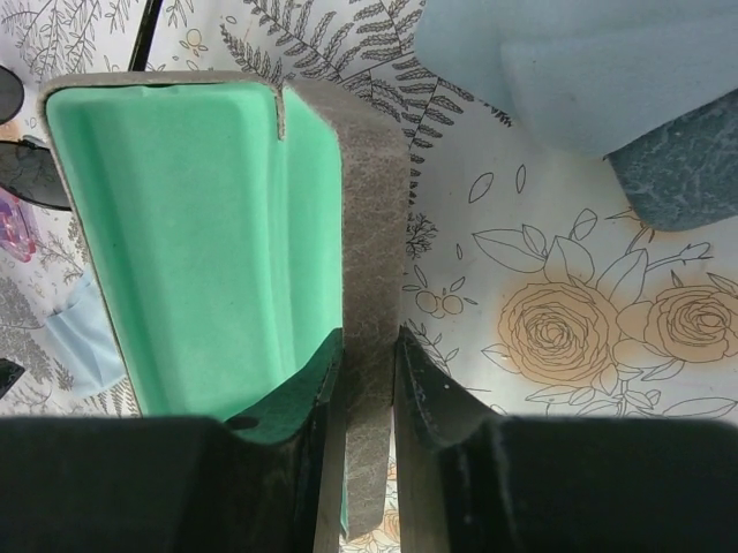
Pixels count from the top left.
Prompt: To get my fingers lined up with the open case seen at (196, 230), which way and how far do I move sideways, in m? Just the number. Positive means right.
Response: -0.058

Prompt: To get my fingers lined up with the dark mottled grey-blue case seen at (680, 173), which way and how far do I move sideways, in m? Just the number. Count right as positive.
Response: +0.067

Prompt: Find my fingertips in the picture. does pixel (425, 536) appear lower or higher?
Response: lower

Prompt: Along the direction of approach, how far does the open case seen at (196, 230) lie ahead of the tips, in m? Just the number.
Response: 0.031

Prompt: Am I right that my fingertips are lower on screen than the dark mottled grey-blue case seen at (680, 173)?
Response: yes

